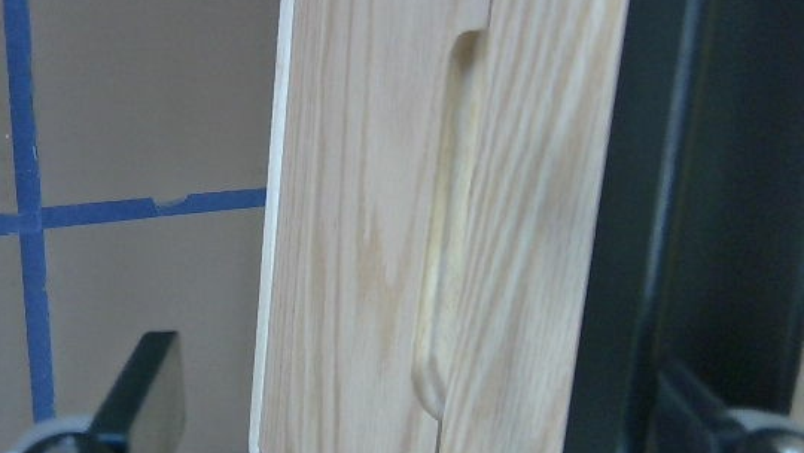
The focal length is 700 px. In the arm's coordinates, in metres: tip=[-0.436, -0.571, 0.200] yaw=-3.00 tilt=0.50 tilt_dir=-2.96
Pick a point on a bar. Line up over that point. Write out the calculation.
Bar: pixel (684, 197)
Spot straight below the gripper: (172, 195)
Gap right in the image ≈ 0.028 m
Gap up in the image ≈ 0.041 m
Image right, in the arm's axes = (cos(yaw), sin(yaw)) = (cos(-3.00), sin(-3.00)) = (-0.990, -0.141)
Image up, in the arm's axes = (-sin(yaw), cos(yaw)) = (0.141, -0.990)
Move = gap right · image right + gap up · image up = 0.028 · (-0.990, -0.141) + 0.041 · (0.141, -0.990) = (-0.022, -0.045) m
Goal = tip + move = (-0.436, -0.571) + (-0.022, -0.045) = (-0.458, -0.616) m
Length of the move = √((-0.022)² + (-0.045)²) = 0.050 m
Lined up before moving (within 0.02 m)? 0.050 ≥ 0.02, so no
